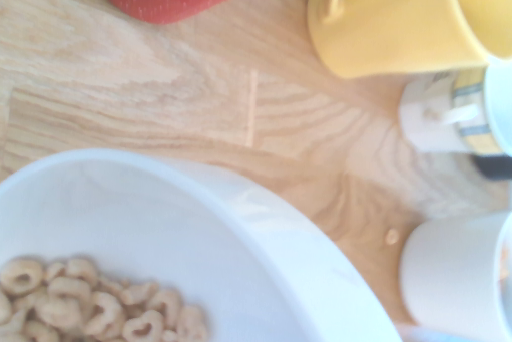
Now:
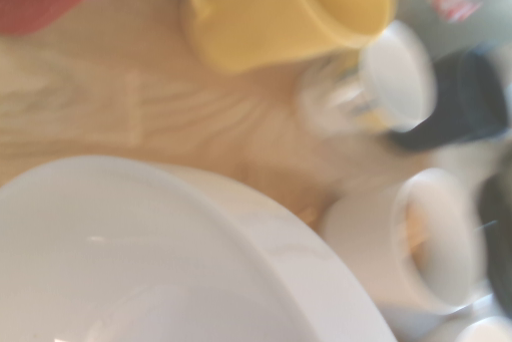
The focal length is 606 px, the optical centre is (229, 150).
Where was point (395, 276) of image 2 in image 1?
[481, 310]
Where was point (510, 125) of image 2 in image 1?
out of view
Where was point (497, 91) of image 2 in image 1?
out of view
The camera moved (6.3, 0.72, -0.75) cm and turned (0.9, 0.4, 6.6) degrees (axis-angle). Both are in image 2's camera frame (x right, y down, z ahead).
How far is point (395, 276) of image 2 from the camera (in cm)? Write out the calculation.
Match in image 1: (481, 310)
Lens distortion: small
Corrected for the turn = (481, 310) rotated by (-0.9, -0.4, -6.6) degrees = (494, 290)
Disparity in x = 494 − 395 = 99 px
Pixels from centre = 494 − 229 = 265 px
Depth = (focal length × move right − pixels from centre × move ahead) ÷ disparity = (606 × 6.3 − 265 × (-0.75)) ÷ 99 = (3817.8 − (-198.75)) ÷ 99 = 4016.55 ÷ 99 = 40.6 cm
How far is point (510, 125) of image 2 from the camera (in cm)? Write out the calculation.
Match in image 1: out of view, so can't triangulate
Estimated depth ≈ 51.1 cm
